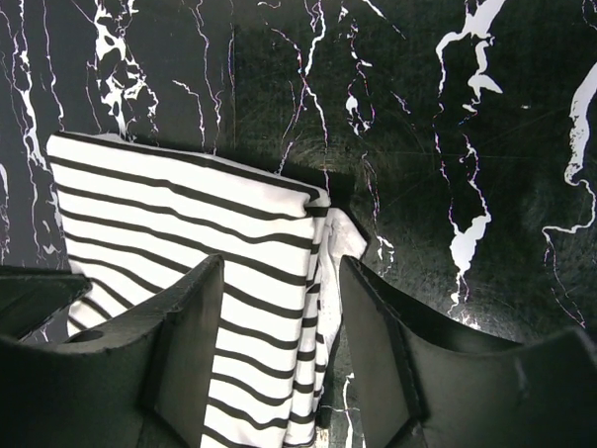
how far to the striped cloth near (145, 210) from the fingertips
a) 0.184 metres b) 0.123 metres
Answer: b)
